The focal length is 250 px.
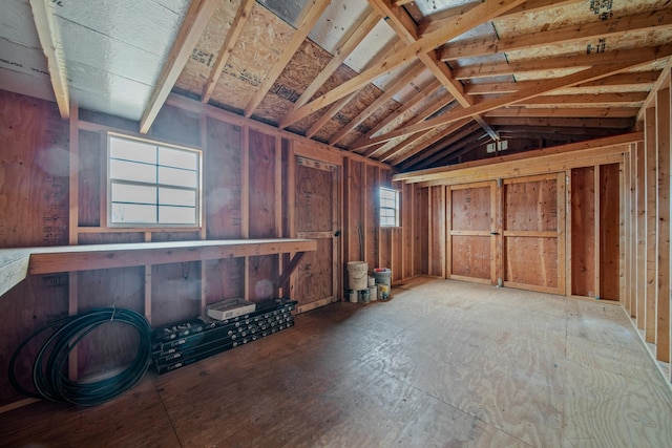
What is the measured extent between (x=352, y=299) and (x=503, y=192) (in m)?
4.04

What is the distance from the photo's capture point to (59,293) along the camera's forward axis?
2.12 m

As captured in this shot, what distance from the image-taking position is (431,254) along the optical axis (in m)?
6.45

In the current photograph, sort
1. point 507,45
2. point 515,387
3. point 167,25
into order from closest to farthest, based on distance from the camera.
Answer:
point 167,25 < point 515,387 < point 507,45

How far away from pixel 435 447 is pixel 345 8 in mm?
3411

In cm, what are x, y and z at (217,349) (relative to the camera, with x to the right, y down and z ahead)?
(-125, 134, 263)

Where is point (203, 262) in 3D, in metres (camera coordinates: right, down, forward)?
(-1.51, 0.44, 2.83)

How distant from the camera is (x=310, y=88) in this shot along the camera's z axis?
9.64 feet

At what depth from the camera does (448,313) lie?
3.74 m

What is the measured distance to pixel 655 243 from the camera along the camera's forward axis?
8.05 ft

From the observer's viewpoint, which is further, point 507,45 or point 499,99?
point 499,99

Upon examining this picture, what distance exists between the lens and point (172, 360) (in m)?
2.35

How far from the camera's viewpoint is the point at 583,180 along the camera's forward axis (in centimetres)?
449

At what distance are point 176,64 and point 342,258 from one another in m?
3.47

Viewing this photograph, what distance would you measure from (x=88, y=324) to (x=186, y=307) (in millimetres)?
797

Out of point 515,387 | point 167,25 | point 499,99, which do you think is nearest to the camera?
point 167,25

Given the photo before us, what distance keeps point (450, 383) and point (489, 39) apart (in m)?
3.25

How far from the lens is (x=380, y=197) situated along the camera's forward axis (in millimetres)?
5469

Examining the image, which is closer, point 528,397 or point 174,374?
point 528,397

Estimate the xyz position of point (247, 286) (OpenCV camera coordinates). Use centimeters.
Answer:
(-114, 81, 320)

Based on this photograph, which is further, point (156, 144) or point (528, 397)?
point (156, 144)

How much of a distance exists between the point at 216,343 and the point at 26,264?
165 cm

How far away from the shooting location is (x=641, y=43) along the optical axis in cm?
222
